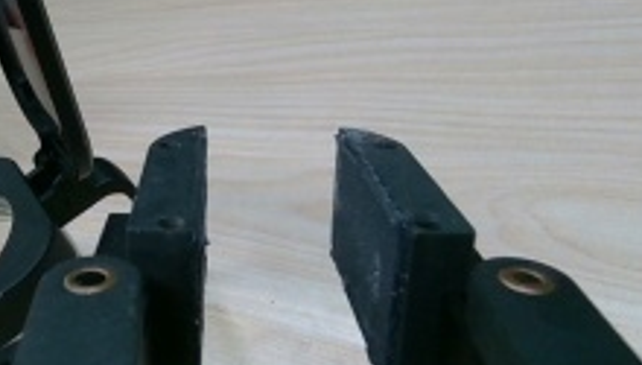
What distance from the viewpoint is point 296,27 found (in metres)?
0.381

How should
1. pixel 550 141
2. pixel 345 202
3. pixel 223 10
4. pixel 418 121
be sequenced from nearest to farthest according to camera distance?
1. pixel 345 202
2. pixel 550 141
3. pixel 418 121
4. pixel 223 10

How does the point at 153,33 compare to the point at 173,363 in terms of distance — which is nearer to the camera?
the point at 173,363

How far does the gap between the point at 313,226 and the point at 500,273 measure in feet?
0.609

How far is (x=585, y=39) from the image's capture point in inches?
11.88

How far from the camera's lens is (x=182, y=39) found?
411mm

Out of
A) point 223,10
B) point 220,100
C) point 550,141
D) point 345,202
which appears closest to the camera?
point 345,202

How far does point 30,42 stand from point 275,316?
0.135 metres

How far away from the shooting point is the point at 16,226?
0.560 ft

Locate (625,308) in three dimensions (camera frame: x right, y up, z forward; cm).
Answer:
(8.8, -3.6, 20.5)

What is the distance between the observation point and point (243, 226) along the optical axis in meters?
0.268

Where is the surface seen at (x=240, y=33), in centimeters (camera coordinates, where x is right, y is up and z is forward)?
(-5.1, 9.4, 39.4)

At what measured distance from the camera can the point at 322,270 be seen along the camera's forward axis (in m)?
0.243

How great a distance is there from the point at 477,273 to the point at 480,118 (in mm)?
214

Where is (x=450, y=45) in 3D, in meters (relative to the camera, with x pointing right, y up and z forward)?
(0.063, 0.069, 0.326)

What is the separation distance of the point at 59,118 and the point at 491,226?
156 millimetres

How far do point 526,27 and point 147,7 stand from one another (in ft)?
0.919

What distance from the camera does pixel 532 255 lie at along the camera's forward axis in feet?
0.739

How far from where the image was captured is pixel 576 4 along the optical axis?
1.060 feet

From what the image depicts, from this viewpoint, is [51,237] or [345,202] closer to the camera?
[345,202]

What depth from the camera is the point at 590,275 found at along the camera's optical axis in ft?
0.708

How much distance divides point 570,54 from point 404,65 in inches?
2.88

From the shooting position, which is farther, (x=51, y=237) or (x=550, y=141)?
(x=550, y=141)
